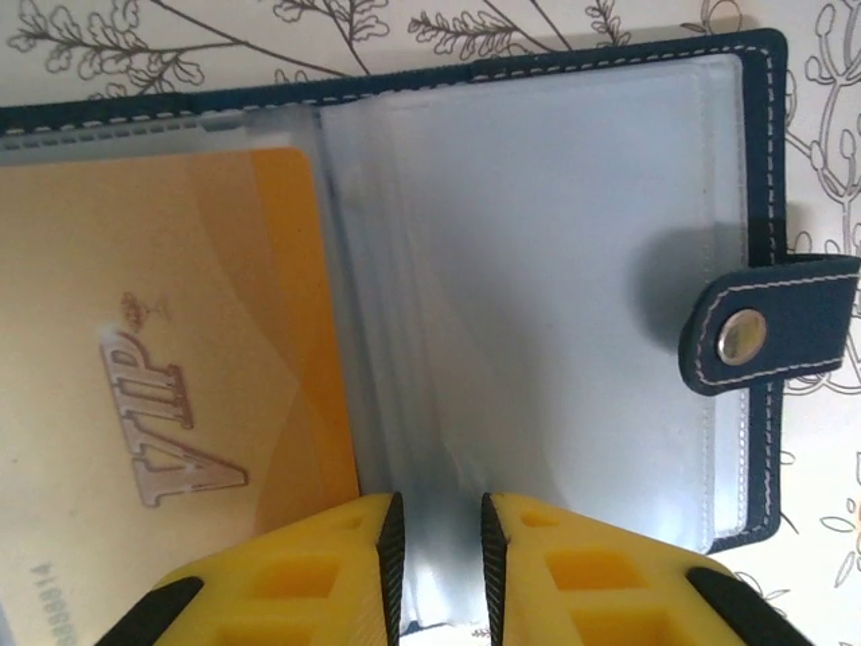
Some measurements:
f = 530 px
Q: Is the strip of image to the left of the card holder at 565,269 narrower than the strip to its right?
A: no
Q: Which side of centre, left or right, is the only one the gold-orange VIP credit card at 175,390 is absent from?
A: right
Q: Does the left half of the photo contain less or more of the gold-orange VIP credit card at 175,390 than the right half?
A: more
